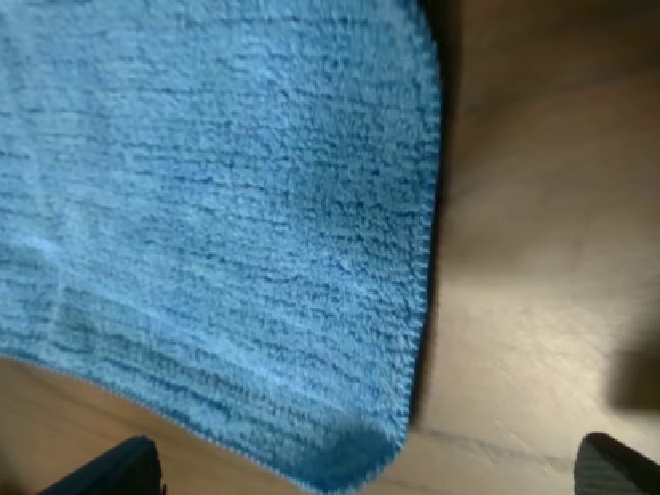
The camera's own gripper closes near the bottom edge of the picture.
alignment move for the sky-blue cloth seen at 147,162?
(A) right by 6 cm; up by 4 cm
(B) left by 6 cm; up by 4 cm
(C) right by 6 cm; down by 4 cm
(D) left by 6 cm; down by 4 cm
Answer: (B)
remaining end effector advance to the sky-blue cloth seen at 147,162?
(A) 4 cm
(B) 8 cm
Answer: (B)
